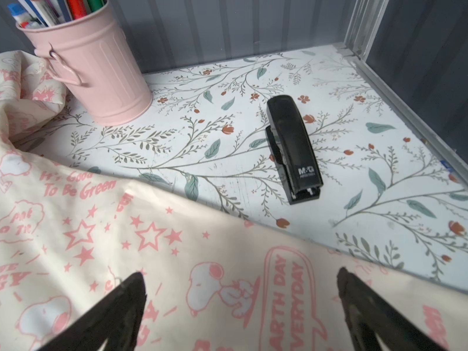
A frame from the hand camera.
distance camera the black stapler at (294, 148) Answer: 18.5 cm
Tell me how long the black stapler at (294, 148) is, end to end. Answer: 10.8 cm
